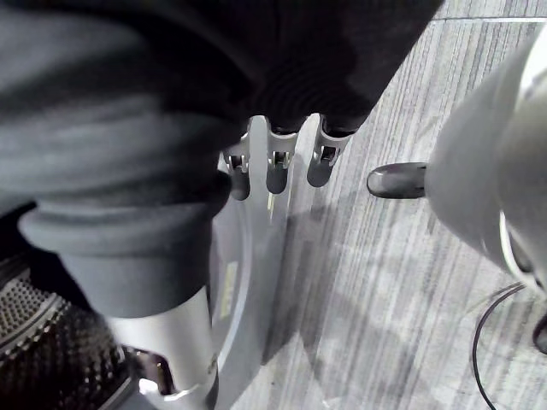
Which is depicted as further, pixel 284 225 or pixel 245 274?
pixel 284 225

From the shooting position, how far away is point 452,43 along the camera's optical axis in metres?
0.48

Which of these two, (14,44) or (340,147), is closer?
(14,44)

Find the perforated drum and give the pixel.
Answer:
(44, 342)

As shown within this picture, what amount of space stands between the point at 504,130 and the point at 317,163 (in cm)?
11.7

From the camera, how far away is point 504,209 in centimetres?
16.1

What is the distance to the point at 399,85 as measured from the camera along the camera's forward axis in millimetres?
518

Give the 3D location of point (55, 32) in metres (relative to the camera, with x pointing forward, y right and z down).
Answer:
(0.034, -0.028, -0.024)

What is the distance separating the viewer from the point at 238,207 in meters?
0.38

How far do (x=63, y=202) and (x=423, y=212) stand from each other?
0.59 meters

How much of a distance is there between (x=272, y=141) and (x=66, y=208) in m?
0.11

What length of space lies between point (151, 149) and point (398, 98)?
1.966ft

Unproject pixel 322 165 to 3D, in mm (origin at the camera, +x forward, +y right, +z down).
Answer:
(152, 33, -30)

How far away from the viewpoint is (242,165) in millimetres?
155

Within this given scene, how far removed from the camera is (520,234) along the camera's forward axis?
154 millimetres

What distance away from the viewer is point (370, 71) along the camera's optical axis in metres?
0.07

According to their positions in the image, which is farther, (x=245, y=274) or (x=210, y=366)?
(x=245, y=274)

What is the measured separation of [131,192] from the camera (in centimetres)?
4.8
